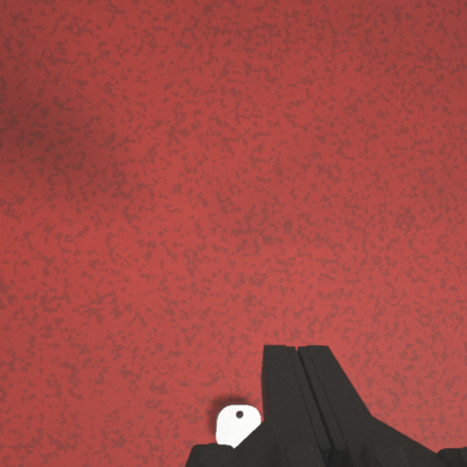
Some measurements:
Which of the two, the key at pixel (234, 422) or the surface at (314, 22), is closer to the fingers of the gripper?

key at pixel (234, 422)

How far away is the surface at (91, 182) from the hand's fingertips? Measure in centimeters.

11.2

In the image, to point at the surface at (29, 120), up or down for the end effector?

up

Test item: indicate whether the surface at (29, 120) is located left or right of the gripper.

left

I need the approach-axis distance from the fingertips to the surface at (29, 120). Measure in centimeters.

7.9

